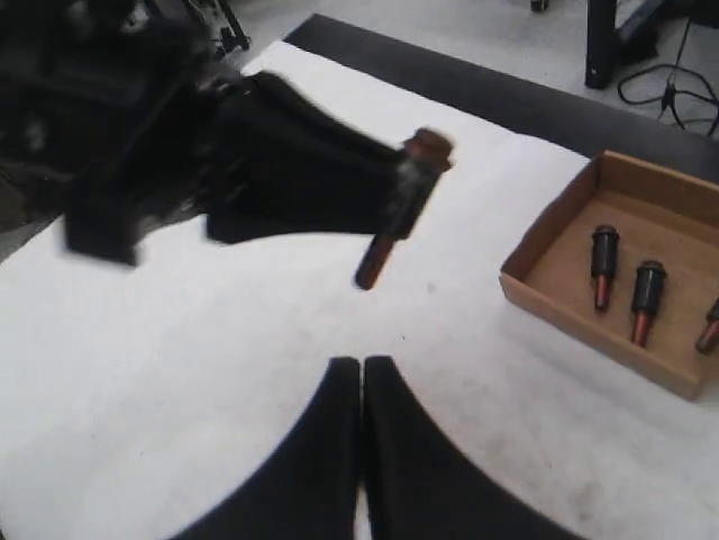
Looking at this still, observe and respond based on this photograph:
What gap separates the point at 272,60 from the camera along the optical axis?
78.4 centimetres

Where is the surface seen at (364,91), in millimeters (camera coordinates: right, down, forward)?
(4, -188, 683)

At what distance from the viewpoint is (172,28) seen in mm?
198

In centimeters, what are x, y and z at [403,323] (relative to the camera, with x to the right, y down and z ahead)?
(3.7, 6.9, 47.9)

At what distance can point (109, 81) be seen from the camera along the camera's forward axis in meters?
0.185

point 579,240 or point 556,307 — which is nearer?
point 556,307

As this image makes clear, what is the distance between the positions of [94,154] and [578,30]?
1794 mm

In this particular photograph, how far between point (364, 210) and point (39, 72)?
0.118 meters

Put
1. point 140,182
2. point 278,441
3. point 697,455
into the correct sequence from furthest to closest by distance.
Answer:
1. point 278,441
2. point 697,455
3. point 140,182

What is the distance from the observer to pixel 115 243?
165 millimetres

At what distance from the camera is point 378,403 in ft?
0.311

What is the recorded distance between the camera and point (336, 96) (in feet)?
2.276

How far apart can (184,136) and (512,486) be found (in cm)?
32.6

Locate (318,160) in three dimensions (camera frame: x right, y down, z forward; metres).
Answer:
(-0.015, -0.029, 0.190)

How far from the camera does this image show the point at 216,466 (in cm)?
45.4

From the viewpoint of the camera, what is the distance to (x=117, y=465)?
481 mm

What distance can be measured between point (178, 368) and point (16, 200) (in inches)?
64.20

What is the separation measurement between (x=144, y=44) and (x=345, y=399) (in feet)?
0.508

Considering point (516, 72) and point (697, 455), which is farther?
point (516, 72)

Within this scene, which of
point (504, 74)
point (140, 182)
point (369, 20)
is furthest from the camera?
point (369, 20)

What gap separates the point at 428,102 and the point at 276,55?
0.270m

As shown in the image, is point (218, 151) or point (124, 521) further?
point (124, 521)

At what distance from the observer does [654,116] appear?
1.411m
